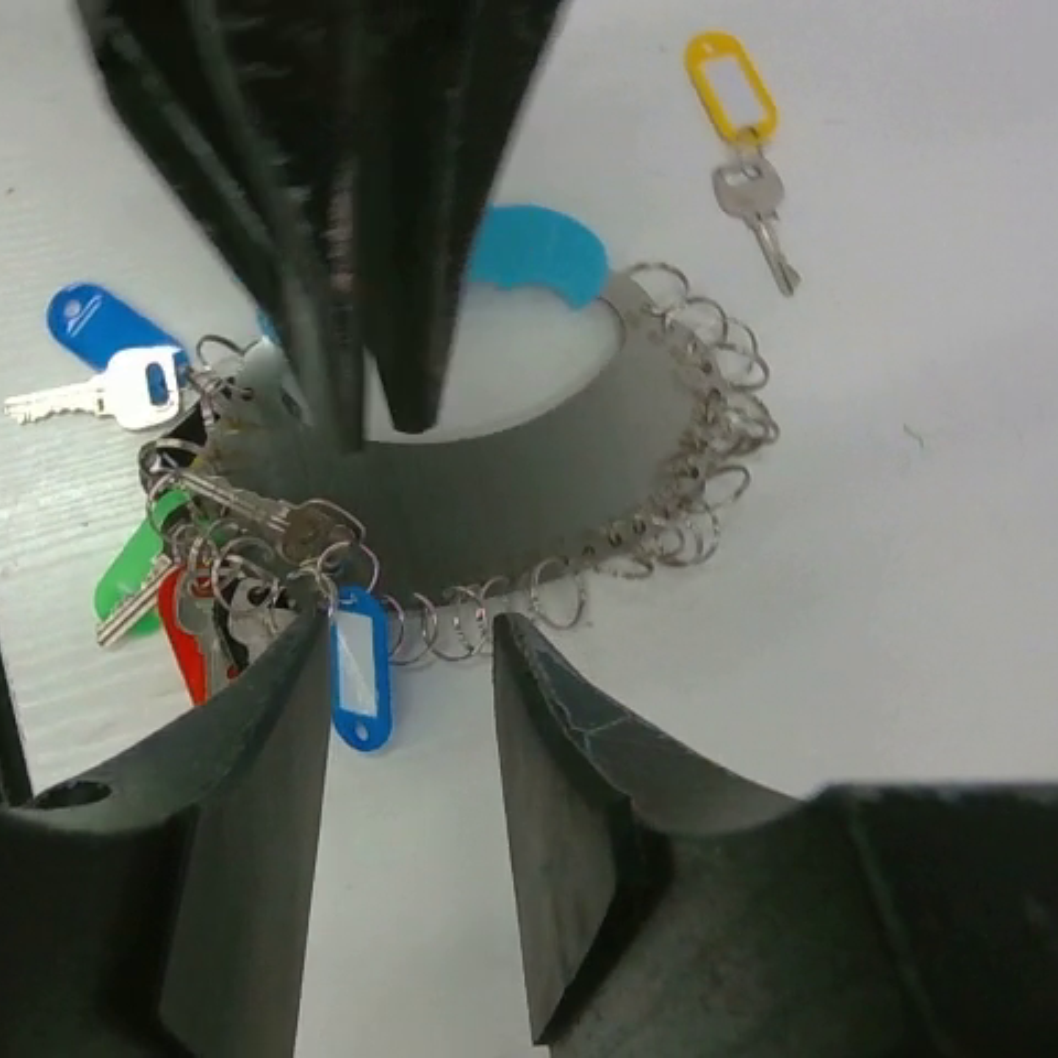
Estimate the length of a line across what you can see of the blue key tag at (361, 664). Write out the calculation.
Physical size ≈ 4.7 cm
Opposite edges: (361, 589), (361, 750)
Size in the image = 750 − 589 = 161 px
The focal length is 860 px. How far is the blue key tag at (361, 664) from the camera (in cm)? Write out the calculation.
Depth = focal length × physical size ÷ size in the image = 860 × 4.7 ÷ 161 = 25.1 cm
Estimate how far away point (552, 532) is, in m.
0.274
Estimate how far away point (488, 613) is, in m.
0.267
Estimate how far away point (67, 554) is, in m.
0.255
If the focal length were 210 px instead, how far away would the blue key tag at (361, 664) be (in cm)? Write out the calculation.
Depth = focal length × physical size ÷ size in the image = 210 × 4.7 ÷ 161 = 6.1 cm
